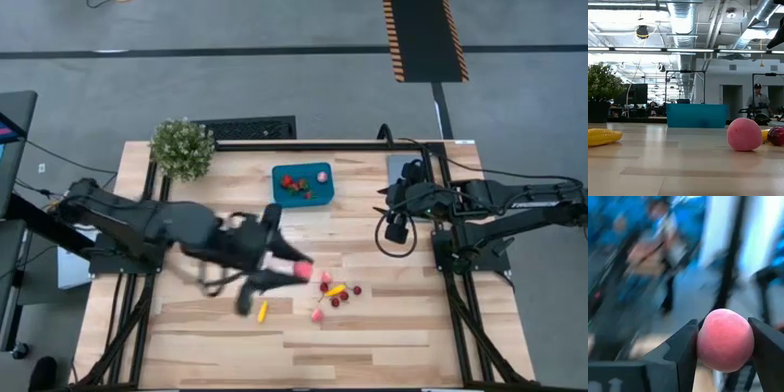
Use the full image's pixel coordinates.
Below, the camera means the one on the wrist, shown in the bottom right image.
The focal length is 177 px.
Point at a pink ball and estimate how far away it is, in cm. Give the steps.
Position in the image: (724, 340)
Opposite edges: (712, 368), (739, 314)
Apparent span = sqrt((739 - 712)^2 + (368 - 314)^2) = 60 px
Real span ≈ 3.2 cm
Depth = focal length * real span / apparent span = 177 * 3.2 / 60 = 9.4 cm
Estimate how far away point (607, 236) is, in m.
2.51
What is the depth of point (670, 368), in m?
0.05
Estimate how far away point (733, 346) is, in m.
0.09
